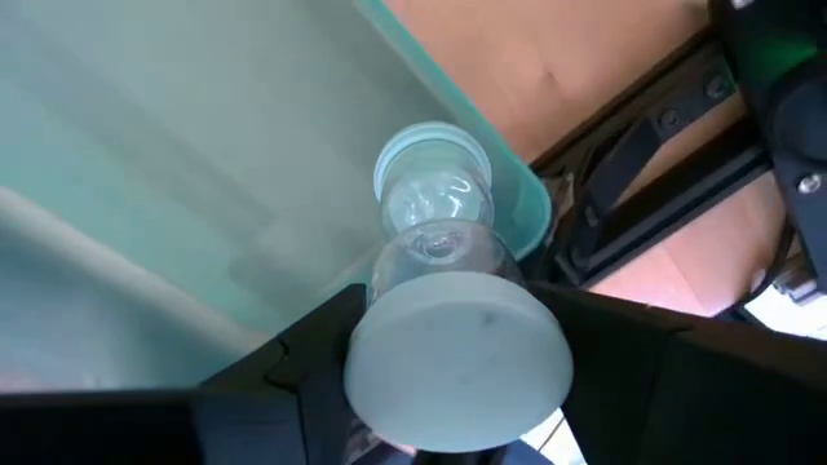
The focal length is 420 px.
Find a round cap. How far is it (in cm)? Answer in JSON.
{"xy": [458, 366], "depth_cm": 7.8}
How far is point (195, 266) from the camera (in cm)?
21.8
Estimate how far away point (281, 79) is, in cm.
17.7
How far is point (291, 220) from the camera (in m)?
0.211
